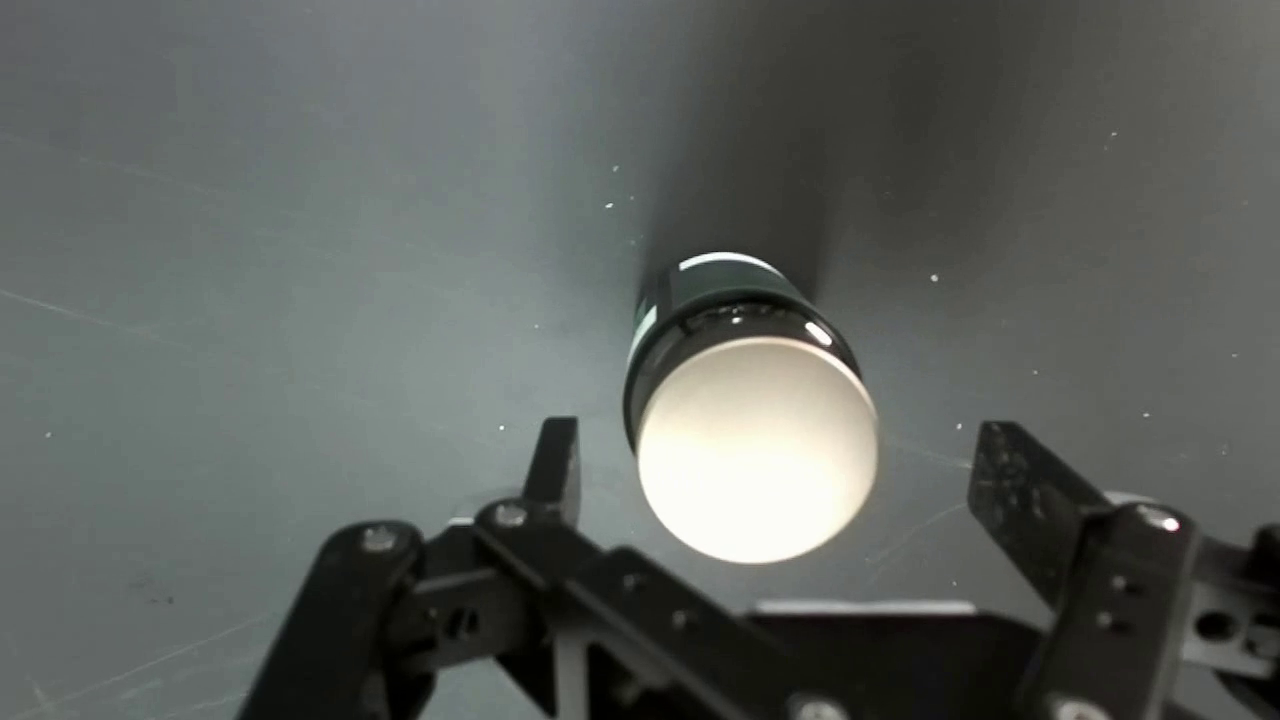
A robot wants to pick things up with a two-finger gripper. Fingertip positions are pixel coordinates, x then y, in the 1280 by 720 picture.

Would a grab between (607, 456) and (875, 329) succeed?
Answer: Yes

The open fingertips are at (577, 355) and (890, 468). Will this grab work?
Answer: Yes

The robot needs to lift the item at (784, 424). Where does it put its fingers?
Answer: [[588, 445], [890, 353]]

